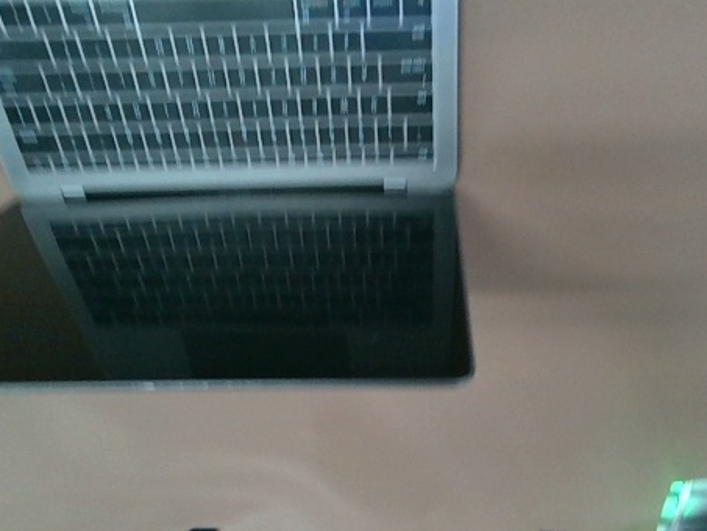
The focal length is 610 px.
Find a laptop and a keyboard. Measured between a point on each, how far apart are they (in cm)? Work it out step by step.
Laptop: pixel (223, 128), depth ≈ 38.6 cm
Keyboard: pixel (303, 77), depth ≈ 37.0 cm
Gap across the image ≈ 6.0 cm
Depth gap = 38.6 - 37.0 = 1.6 cm
Distance = √(gap across the image² + depth gap²) = √(6.0² + 1.6²) = 6.2 cm
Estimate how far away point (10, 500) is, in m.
0.568
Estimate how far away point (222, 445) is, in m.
0.534
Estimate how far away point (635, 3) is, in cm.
35.8
